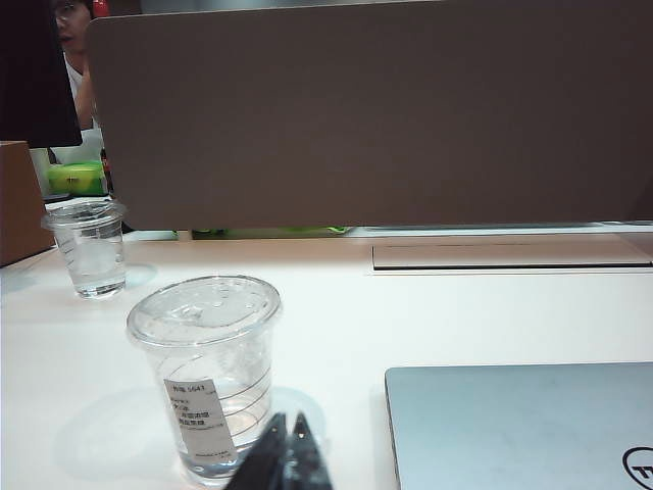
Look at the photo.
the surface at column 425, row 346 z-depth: 45.5 centimeters
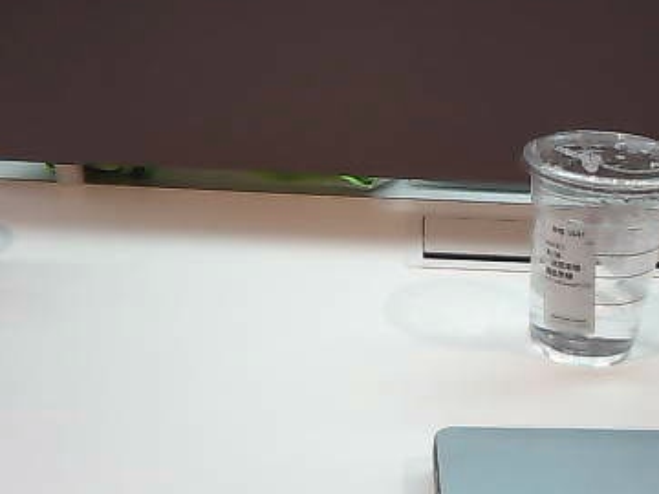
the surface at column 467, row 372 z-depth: 46.9 centimeters
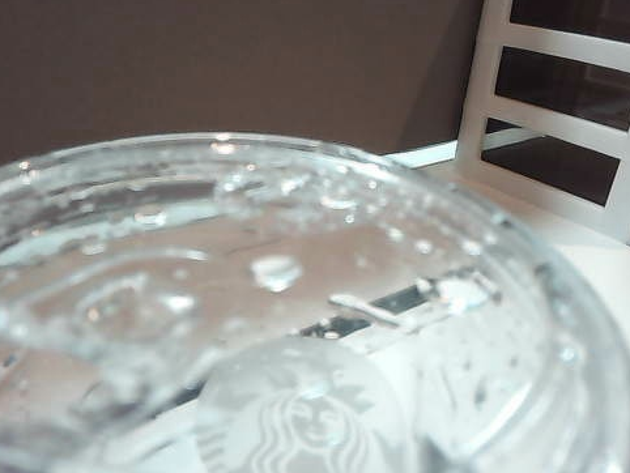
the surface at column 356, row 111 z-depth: 39.1 centimeters
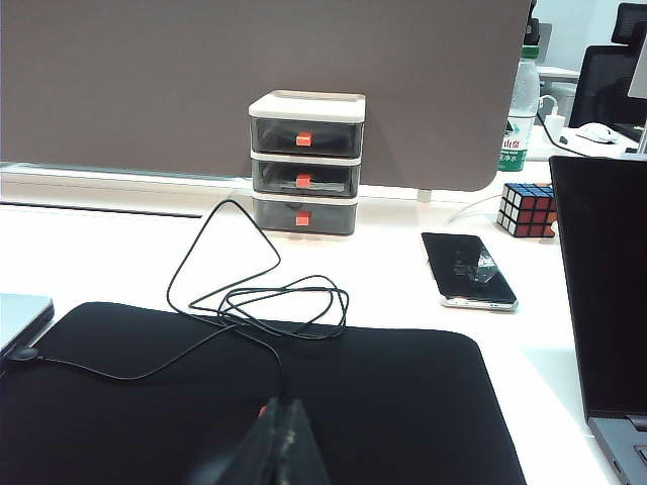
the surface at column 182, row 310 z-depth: 42.2 centimeters
